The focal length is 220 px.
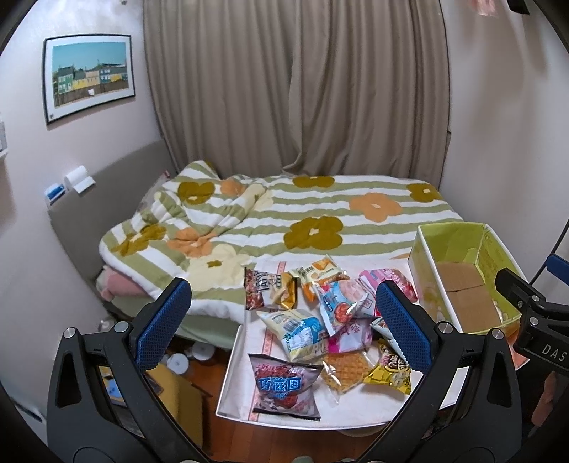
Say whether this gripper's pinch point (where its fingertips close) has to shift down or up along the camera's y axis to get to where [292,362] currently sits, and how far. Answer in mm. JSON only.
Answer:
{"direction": "down", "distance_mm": 193}

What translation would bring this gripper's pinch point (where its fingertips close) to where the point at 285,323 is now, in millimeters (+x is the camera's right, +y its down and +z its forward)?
(2, 149, 227)

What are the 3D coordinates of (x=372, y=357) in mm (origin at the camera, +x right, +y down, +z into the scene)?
(166, 262, 329)

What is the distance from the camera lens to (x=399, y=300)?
0.10 metres

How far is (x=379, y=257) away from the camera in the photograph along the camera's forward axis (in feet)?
2.74

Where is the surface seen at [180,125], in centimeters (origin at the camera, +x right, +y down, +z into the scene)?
(-81.5, -73.7, 147.0)

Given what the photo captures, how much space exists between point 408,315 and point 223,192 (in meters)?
1.23

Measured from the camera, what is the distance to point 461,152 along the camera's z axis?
105.6cm

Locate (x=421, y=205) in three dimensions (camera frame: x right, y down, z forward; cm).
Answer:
(82.7, -8.4, 112.9)

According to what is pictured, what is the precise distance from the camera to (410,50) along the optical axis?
0.97 metres

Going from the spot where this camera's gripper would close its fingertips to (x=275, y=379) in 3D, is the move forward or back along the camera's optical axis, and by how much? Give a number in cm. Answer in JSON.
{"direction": "forward", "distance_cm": 14.2}

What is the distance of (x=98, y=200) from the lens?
889 mm

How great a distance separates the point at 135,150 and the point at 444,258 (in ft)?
5.87

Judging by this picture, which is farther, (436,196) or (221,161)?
(221,161)

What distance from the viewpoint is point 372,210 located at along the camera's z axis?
1.13 metres

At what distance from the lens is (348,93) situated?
1.27 meters

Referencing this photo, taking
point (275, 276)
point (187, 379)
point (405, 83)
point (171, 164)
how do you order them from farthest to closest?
point (171, 164) > point (405, 83) > point (187, 379) > point (275, 276)

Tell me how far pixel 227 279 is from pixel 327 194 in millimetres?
806

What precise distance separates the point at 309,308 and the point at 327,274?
8.9 cm

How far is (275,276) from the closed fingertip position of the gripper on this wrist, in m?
0.36

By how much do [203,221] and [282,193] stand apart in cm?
51.1

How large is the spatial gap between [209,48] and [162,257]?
1421 millimetres

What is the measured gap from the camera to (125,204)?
1092 millimetres

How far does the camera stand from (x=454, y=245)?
0.47 metres

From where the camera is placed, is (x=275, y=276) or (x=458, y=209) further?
(x=458, y=209)

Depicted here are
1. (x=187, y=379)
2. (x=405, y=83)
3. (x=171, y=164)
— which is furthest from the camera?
(x=171, y=164)

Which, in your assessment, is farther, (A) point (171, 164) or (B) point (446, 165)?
(A) point (171, 164)
